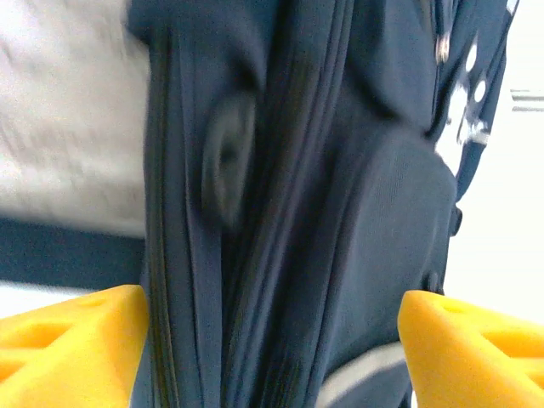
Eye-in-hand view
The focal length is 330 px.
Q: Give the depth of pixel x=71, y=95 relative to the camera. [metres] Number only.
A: 0.118
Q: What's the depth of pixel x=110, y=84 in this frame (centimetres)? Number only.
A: 12.6
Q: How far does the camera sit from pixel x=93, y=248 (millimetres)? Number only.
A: 136
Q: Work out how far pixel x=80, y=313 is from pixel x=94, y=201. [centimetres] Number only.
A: 6.9
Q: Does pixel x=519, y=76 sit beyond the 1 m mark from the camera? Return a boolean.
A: false
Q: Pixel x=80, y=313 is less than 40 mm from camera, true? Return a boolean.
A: false
